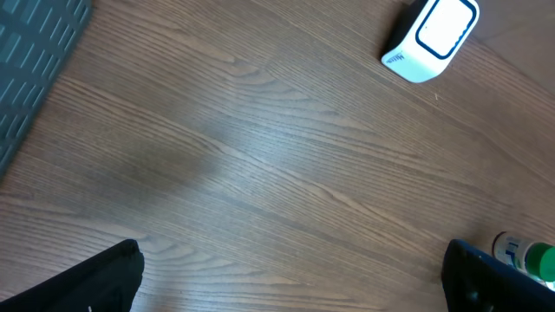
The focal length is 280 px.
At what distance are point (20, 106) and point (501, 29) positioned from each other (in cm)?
71.6

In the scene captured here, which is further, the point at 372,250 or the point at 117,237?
the point at 372,250

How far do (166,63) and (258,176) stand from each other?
20.8 cm

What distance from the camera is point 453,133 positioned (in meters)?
0.534

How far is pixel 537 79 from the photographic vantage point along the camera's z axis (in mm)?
584

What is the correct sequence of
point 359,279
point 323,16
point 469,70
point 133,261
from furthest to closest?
point 469,70
point 359,279
point 323,16
point 133,261

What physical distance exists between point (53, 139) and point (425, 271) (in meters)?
0.645

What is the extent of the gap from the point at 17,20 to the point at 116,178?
21.0 cm

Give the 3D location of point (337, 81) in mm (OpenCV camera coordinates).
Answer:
(97, -124, 462)

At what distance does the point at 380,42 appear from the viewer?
18.87 inches

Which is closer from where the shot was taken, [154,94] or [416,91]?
[154,94]

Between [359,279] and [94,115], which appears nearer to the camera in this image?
[94,115]

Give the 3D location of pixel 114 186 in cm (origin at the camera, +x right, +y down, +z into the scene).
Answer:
(-22.3, 4.1, 38.2)

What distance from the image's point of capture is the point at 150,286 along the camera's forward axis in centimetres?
40.1

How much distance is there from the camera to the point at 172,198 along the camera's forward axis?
0.403m

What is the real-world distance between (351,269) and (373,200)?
12.7 cm

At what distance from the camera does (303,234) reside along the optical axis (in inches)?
18.19

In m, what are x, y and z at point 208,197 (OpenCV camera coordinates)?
(-0.103, 0.060, 0.416)

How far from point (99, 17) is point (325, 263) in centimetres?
49.3

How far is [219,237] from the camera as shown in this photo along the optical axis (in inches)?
16.71

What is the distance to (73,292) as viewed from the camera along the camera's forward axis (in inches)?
2.48

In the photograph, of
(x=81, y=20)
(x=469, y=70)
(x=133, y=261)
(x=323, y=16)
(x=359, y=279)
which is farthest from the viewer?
(x=469, y=70)

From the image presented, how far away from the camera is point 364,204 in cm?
49.0
